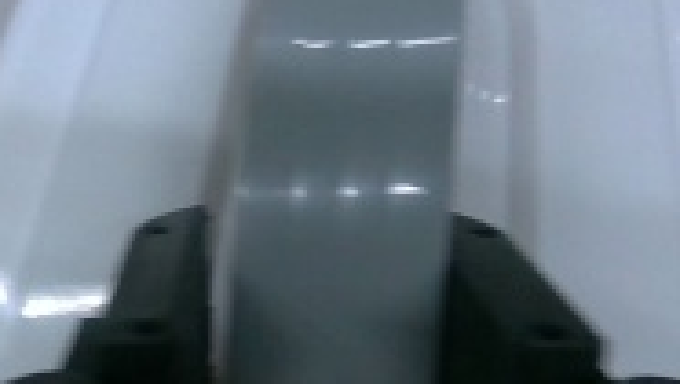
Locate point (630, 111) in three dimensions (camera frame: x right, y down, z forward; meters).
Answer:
(0.054, -0.015, 0.159)

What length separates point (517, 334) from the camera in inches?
2.97

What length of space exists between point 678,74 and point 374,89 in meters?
0.099

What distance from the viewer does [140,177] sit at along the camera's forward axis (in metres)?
0.135

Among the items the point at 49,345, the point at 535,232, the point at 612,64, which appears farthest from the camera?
the point at 612,64

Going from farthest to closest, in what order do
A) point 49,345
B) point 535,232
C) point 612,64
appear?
1. point 612,64
2. point 535,232
3. point 49,345

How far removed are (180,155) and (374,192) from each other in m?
0.062

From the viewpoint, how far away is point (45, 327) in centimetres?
11.8

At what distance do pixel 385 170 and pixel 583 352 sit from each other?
2.7 centimetres

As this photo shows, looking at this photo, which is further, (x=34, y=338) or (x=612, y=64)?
(x=612, y=64)

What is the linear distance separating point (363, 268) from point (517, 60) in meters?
0.088

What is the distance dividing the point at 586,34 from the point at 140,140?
0.091m

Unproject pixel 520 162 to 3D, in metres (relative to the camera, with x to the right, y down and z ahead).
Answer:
(0.032, -0.005, 0.149)

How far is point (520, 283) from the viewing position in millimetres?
86

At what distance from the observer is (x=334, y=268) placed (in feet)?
0.280

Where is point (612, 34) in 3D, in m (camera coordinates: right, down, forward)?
(0.053, -0.031, 0.168)

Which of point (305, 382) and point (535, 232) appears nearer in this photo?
point (305, 382)

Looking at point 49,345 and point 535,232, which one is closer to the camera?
point 49,345

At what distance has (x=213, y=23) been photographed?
15.5 cm

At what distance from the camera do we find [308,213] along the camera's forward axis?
85 mm

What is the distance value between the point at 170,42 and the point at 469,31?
5.9 centimetres

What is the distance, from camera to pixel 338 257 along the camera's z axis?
8.5cm

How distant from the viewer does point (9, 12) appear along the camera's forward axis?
14.4 centimetres
